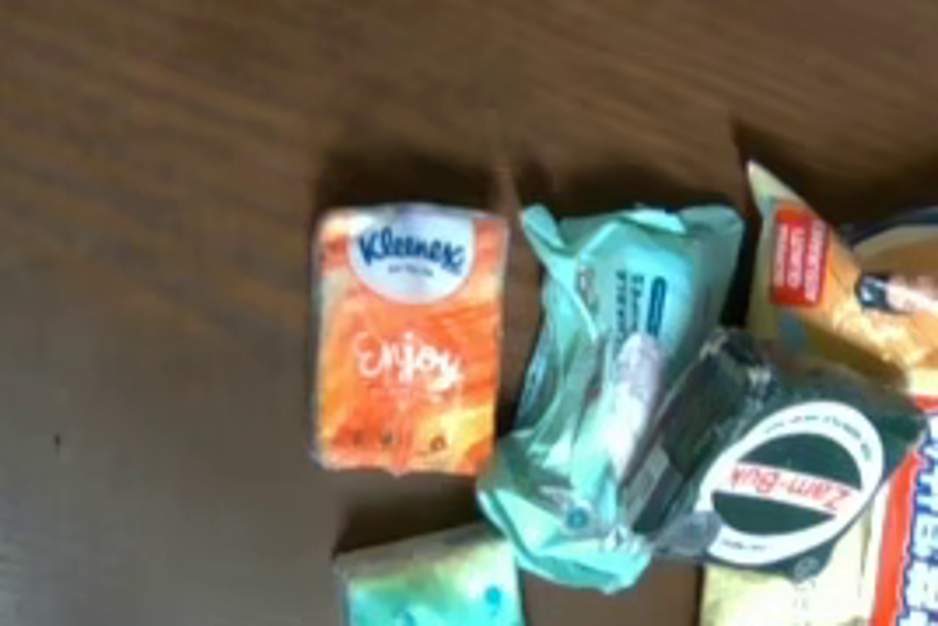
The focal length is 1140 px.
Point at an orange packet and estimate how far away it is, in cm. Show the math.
Position in the image: (407, 253)
Opposite edges: (407, 470), (411, 204)
Apparent size = sqrt((411 - 407)**2 + (470 - 204)**2) = 266 px
Physical size ~ 7.5 cm
Distance = focal length * physical size / apparent size = 1140 * 7.5 / 266 = 32.1 cm
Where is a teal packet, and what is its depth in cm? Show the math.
Position in the image: (642, 264)
Opposite edges: (573, 585), (634, 213)
Apparent size = sqrt((634 - 573)**2 + (585 - 213)**2) = 377 px
Physical size ~ 11.2 cm
Distance = focal length * physical size / apparent size = 1140 * 11.2 / 377 = 33.9 cm
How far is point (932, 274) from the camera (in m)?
0.313
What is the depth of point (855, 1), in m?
0.356
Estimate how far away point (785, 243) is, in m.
0.326
